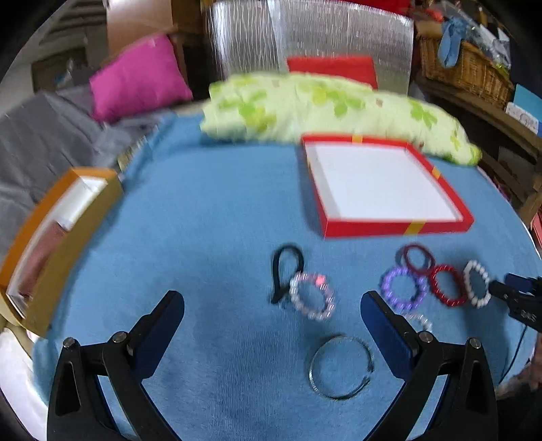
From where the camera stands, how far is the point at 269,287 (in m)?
0.209

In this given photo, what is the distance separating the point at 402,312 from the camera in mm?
172

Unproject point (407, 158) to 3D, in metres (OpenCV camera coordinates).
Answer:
(0.309, -0.169, 0.377)

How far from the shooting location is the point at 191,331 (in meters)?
0.180

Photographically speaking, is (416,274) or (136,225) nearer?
(416,274)

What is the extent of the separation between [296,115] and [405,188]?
0.863ft

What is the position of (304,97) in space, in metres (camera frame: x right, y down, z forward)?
(0.073, -0.295, 0.382)

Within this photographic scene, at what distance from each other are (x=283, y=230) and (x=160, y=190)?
0.255 m

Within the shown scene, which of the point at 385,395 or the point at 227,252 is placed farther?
the point at 227,252

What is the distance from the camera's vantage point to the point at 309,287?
0.672 ft

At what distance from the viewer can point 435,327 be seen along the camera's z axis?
6.04 inches

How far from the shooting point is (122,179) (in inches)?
15.70

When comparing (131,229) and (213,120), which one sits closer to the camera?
(131,229)

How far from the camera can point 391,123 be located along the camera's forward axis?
366mm

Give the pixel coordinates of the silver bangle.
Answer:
(339, 366)

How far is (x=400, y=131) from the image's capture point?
1.211ft

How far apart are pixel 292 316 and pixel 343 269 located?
2.99 inches

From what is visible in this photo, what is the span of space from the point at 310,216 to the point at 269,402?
0.738 feet
